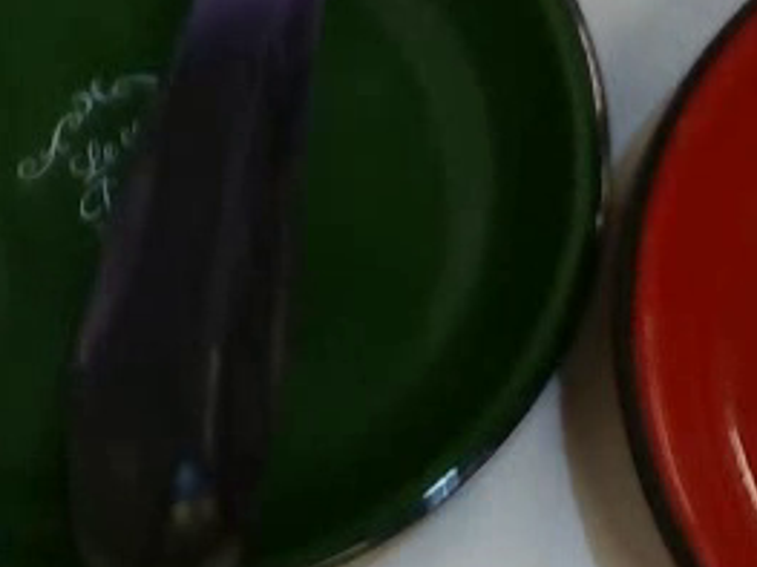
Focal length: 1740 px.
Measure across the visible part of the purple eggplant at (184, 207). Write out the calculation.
Real size ≈ 4.2 cm
Edge pixels: (118, 197), (294, 226)
Apparent size = √((294 − 118)² + (226 − 197)²) = 178 px
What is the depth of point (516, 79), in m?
0.418
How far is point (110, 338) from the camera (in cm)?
36.5
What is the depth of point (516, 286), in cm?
40.1
